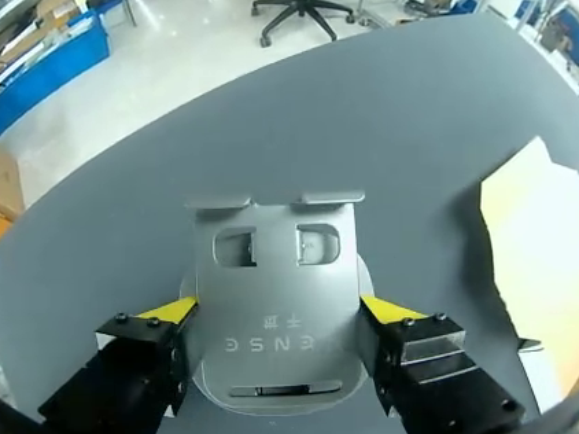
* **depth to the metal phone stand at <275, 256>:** 10.4 cm
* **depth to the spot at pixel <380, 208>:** 27.1 cm
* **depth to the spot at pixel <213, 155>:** 28.6 cm
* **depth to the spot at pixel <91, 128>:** 119.3 cm
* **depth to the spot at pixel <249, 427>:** 19.6 cm
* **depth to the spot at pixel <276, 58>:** 138.7 cm
